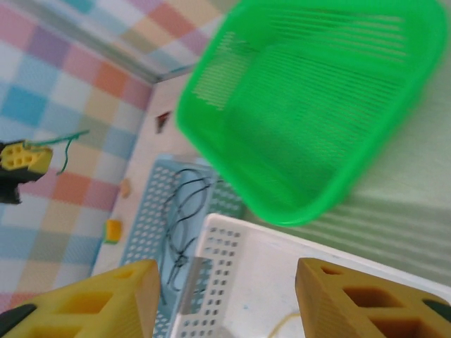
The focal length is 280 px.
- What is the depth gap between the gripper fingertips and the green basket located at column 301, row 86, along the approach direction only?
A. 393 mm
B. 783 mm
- A
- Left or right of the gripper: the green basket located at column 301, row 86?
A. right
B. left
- A
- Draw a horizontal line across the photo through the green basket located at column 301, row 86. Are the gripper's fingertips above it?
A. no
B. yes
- A
